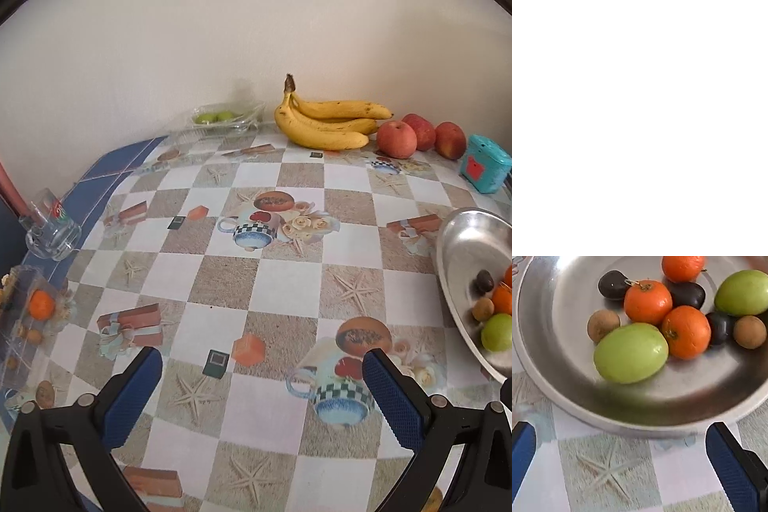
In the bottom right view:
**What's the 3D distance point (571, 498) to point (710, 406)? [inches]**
4.8 inches.

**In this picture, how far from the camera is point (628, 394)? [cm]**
18.9 centimeters.

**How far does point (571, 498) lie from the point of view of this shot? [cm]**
17.2 centimeters.

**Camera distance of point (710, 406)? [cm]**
17.1 centimeters.

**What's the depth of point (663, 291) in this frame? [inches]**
7.0 inches.

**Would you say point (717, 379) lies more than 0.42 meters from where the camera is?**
No.

